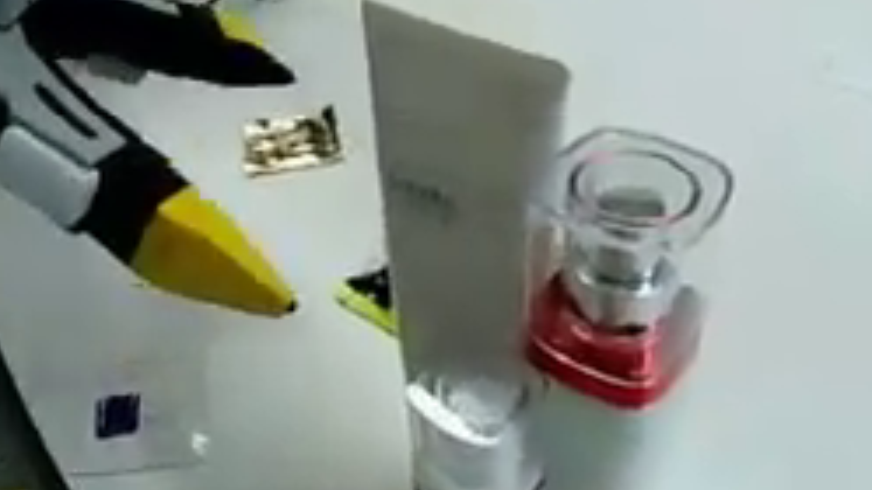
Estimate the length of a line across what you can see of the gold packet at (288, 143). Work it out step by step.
Real size ~ 6.3 cm
Edges: (244, 152), (337, 134)
Size in pixels = sqrt((337 - 244)**2 + (152 - 134)**2) = 95 px
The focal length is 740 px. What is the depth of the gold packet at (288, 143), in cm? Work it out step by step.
Depth = focal length * real size / size in pixels = 740 * 6.3 / 95 = 49.1 cm
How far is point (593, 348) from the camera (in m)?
0.160
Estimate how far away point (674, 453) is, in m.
0.273
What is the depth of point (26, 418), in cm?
28.9
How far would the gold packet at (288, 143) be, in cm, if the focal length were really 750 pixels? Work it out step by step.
Depth = focal length * real size / size in pixels = 750 * 6.3 / 95 = 49.7 cm
